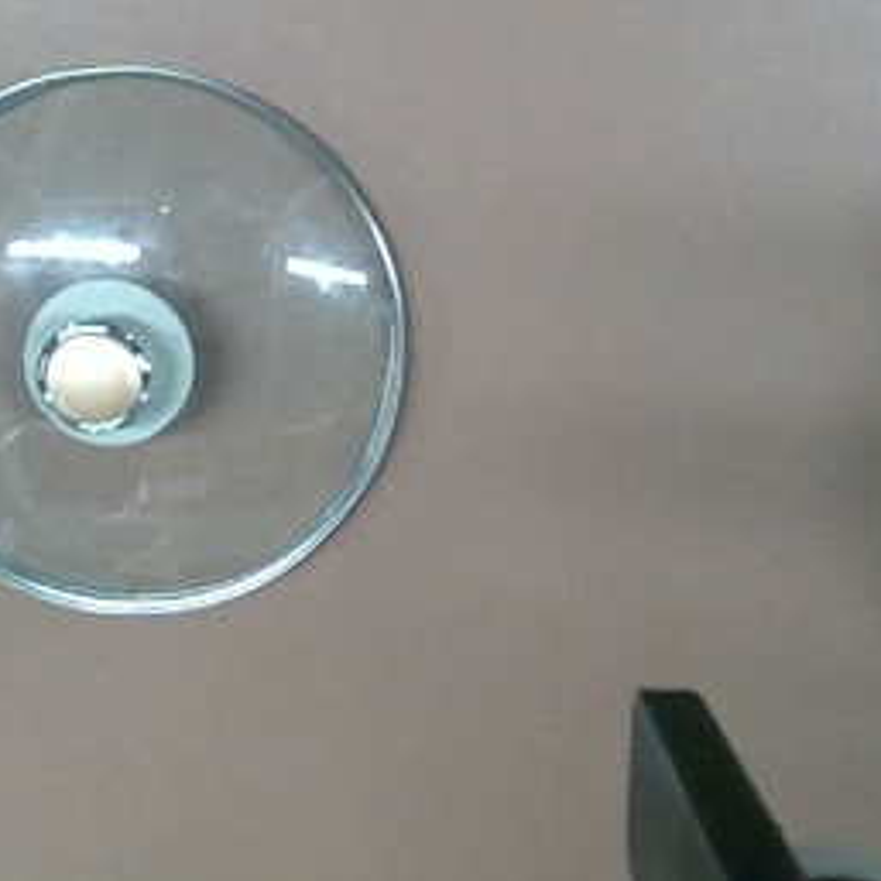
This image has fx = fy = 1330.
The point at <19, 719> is 0.0 cm above the table.
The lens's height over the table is 56.0 cm.
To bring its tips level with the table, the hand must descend 40.6 cm.
